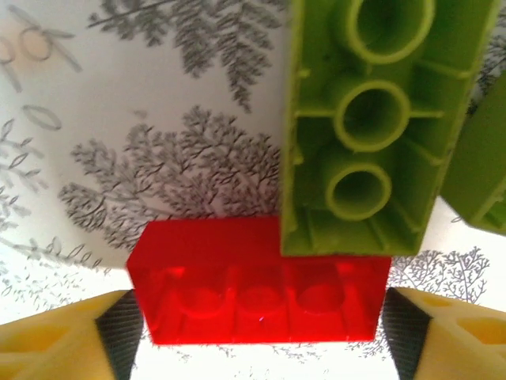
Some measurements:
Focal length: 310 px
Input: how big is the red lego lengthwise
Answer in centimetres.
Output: roughly 6.3 centimetres
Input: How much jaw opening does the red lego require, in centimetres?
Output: roughly 3.5 centimetres
